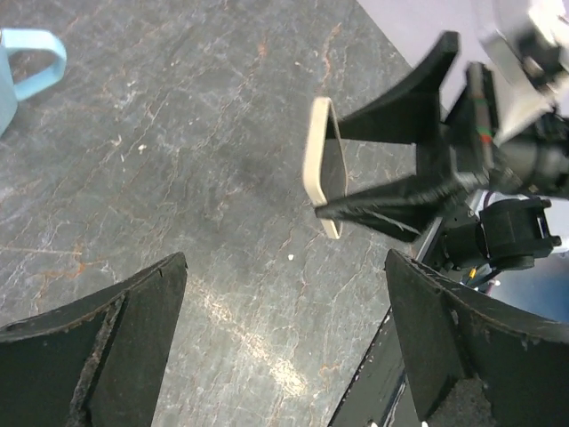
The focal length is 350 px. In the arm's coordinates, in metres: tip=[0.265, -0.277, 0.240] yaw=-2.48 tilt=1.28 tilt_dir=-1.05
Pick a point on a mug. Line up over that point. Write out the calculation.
Mug: at (36, 38)
Going straight down, the gripper lands at: (186, 309)
Offset right in the image: about -0.145 m
Offset up in the image: about 0.171 m
Image right, in the arm's axes = (cos(yaw), sin(yaw)) = (cos(-2.48), sin(-2.48)) = (-0.789, -0.614)
Image up, in the arm's axes = (-sin(yaw), cos(yaw)) = (0.614, -0.789)
Move = offset right * image right + offset up * image up = -0.145 * (-0.789, -0.614) + 0.171 * (0.614, -0.789) = (0.219, -0.046) m
Target = tip + move = (0.265, -0.277) + (0.219, -0.046) = (0.484, -0.323) m
Distance to move = sqrt(0.219^2 + (-0.046)^2) = 0.224 m
Lined up before moving (within 0.02 m)? 0.224 >= 0.02, so no
